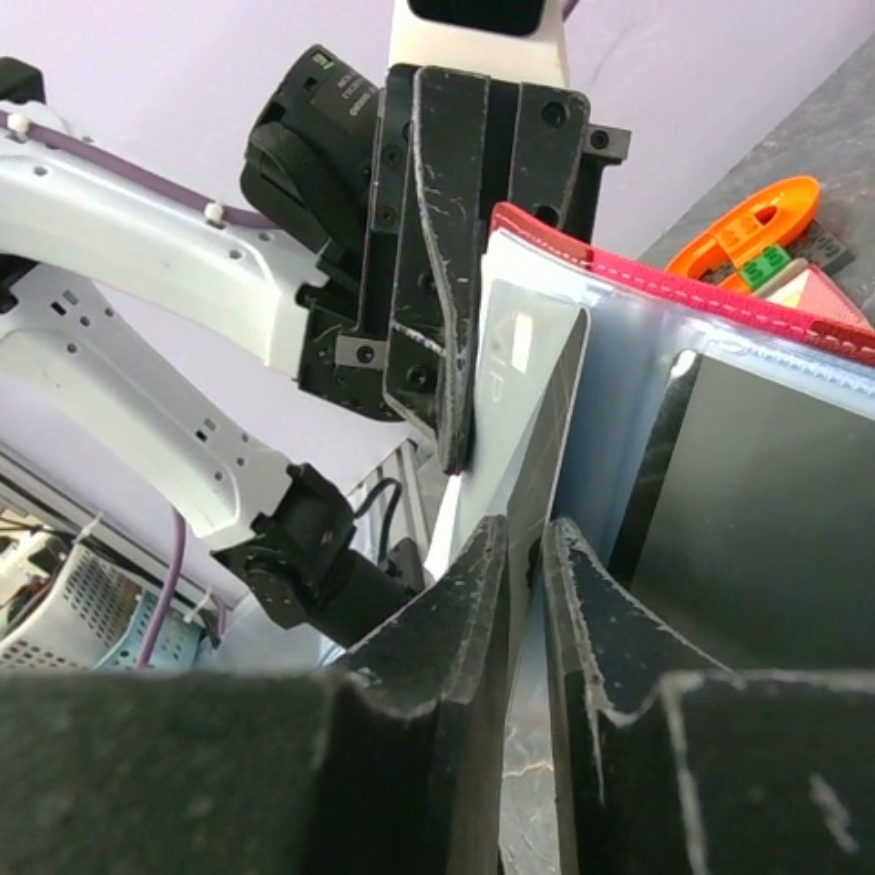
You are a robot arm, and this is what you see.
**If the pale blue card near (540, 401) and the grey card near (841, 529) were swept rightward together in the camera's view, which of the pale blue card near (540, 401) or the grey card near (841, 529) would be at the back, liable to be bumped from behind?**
the pale blue card

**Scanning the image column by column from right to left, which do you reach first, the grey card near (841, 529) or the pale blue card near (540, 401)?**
the grey card

